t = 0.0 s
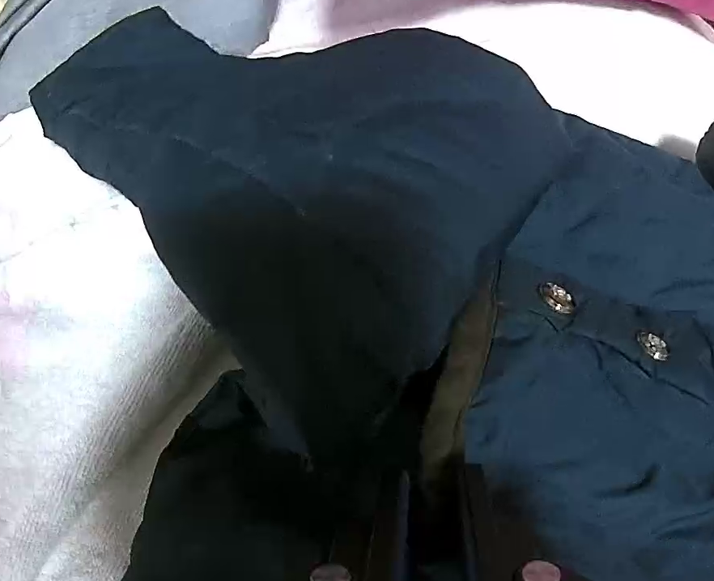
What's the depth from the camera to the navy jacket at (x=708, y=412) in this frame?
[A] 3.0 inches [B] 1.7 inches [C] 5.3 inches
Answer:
C
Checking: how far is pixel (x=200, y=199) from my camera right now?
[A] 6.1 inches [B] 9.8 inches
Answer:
A
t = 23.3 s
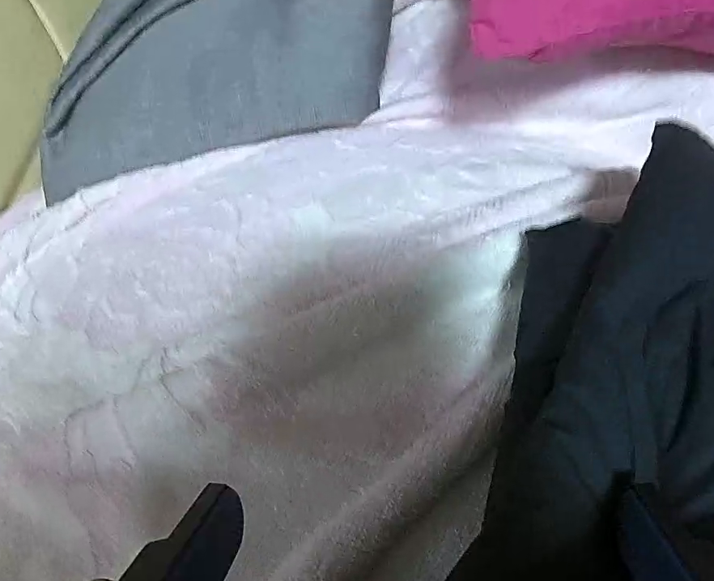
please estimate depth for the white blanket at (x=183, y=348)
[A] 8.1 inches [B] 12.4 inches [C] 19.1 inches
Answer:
A
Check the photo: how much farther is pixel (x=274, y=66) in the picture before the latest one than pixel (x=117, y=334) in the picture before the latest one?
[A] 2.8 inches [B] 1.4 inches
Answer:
B
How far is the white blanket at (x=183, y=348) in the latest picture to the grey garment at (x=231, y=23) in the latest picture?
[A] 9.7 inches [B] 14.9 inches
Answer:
A
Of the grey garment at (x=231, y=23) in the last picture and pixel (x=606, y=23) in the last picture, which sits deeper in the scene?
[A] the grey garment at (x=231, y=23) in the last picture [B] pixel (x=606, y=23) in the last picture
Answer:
A
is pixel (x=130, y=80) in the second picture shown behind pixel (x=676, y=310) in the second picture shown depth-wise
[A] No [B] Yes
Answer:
B
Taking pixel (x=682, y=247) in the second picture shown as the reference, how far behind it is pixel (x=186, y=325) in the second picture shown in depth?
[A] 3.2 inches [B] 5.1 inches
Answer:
A
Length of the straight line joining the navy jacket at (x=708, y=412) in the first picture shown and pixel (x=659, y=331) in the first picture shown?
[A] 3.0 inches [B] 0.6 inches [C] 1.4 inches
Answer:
C
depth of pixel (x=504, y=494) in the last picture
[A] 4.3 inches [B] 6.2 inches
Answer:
A
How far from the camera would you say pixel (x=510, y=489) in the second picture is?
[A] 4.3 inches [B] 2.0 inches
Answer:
A
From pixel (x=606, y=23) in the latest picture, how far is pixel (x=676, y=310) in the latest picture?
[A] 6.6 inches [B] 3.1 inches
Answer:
A
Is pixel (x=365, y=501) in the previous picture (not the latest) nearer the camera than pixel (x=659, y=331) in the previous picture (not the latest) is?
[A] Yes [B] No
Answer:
A
